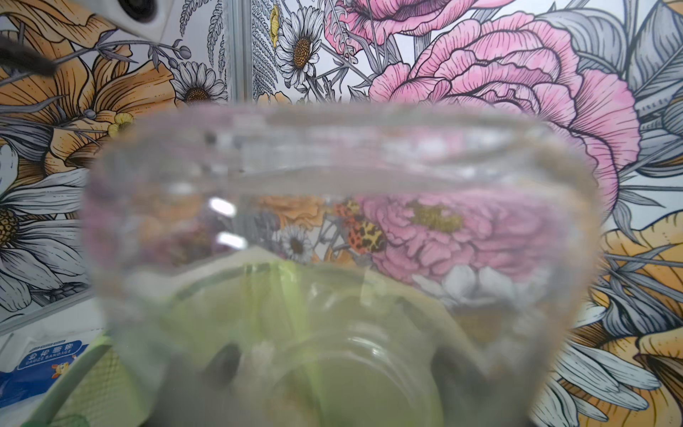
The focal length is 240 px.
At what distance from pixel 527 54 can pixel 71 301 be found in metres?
0.764

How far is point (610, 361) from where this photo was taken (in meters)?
0.292

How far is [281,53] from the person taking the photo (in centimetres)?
47.3

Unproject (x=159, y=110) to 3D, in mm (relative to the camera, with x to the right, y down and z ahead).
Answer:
(-333, -198, 450)

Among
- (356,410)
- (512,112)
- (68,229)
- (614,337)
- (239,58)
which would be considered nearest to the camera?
(356,410)

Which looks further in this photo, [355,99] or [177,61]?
[177,61]

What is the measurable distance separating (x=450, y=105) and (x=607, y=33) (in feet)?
0.462

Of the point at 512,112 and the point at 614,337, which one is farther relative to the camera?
the point at 614,337

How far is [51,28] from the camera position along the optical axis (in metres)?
0.322

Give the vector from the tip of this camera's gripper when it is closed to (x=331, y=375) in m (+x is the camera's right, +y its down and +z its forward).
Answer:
(-0.004, 0.039, 0.056)

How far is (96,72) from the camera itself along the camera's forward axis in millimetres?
369

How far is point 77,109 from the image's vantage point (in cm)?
36.7

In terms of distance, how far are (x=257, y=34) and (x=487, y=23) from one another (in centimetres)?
43.3

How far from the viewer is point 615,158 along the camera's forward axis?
24.5cm

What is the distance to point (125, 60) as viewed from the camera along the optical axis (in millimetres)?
390

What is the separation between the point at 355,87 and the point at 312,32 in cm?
12.7

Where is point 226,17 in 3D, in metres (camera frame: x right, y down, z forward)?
(-0.220, -0.389, 0.483)

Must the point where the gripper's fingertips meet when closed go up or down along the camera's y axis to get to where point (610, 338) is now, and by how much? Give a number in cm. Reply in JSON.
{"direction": "down", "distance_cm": 7.7}

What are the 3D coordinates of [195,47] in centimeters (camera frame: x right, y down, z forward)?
(-27.2, -31.6, 46.2)

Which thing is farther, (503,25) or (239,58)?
(239,58)

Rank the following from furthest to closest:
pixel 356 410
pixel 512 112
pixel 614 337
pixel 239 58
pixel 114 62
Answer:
pixel 239 58, pixel 114 62, pixel 614 337, pixel 512 112, pixel 356 410

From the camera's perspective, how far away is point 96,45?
361 millimetres

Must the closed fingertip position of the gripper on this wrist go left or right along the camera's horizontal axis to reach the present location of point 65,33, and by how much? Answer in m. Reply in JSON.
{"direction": "left", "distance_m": 0.377}

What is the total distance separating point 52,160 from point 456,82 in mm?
599

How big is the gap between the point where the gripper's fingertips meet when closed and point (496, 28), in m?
0.362

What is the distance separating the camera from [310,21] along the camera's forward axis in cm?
41.4

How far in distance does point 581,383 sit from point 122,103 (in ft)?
2.613
